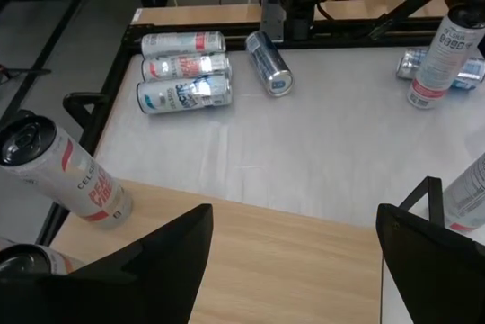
How far should the hand move laterally to line up with the can seen at (34,149)? (Unit: inches)
Left 8.3 inches

Please report the distance between the lens and the can seen at (34,149). (Unit: inches)
9.8 inches

